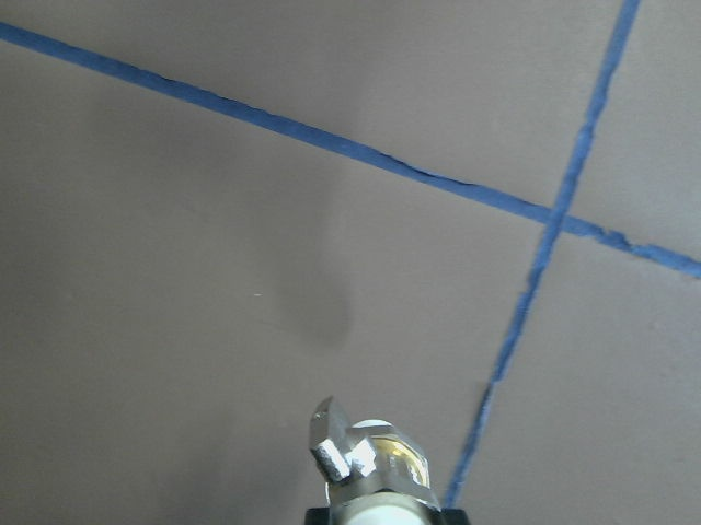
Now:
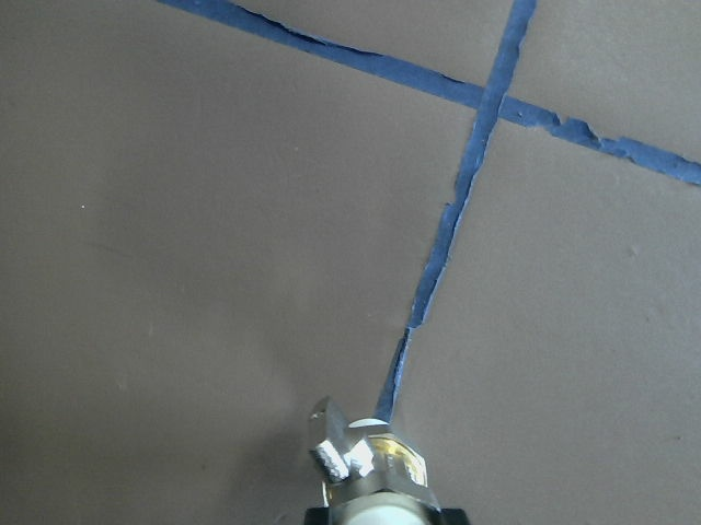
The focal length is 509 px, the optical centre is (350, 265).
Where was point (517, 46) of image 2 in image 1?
[575, 178]
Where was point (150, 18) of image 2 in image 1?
[307, 156]
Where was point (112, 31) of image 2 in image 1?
[278, 165]
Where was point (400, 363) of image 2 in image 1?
[485, 407]
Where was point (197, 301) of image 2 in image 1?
[339, 363]
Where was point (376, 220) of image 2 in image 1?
[470, 304]
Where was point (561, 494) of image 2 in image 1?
[598, 499]
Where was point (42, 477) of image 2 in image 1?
[223, 491]
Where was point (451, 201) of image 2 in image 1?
[524, 291]
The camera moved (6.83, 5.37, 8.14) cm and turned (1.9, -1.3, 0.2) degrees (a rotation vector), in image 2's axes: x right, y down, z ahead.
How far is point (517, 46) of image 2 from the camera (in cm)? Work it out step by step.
Match in image 1: (575, 178)
Lens distortion: small
With the camera's turn undone = (575, 178) rotated by (-1.9, 1.3, -0.2) degrees = (587, 194)
Shift in y = 194 - 46 = 148 px
Pixels from centre = 194 - 265 = -71 px
Depth = (focal length * move down - pixels from centre * move ahead) / shift = (509 * 5.37 - (-71) * 8.14) / 148 = (2733.33 - (-577.94)) / 148 = 3311.27 / 148 = 22.4 cm
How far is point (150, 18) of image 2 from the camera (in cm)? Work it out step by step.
Match in image 1: (307, 156)
Lens distortion: small
With the camera's turn undone = (307, 156) rotated by (-1.9, 1.3, -0.2) degrees = (319, 174)
Shift in x = 319 - 150 = 169 px
Pixels from centre = 319 - 350 = -31 px
Depth = (focal length * move right - pixels from centre * move ahead) / shift = (509 * 6.83 - (-31) * 8.14) / 169 = (3476.47 - (-252.34)) / 169 = 3728.81 / 169 = 22.1 cm
